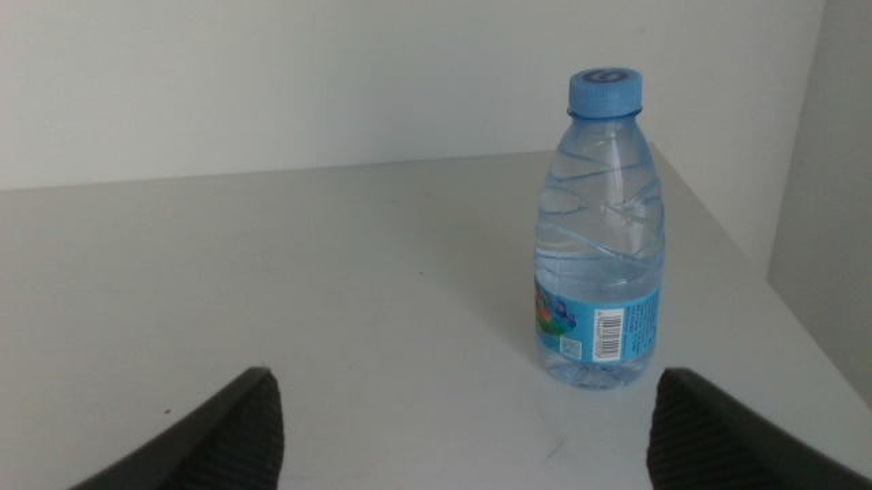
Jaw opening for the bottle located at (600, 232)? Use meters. 0.062 meters.
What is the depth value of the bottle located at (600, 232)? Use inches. 11.7 inches.
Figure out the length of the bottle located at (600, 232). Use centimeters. 17.0 centimeters.
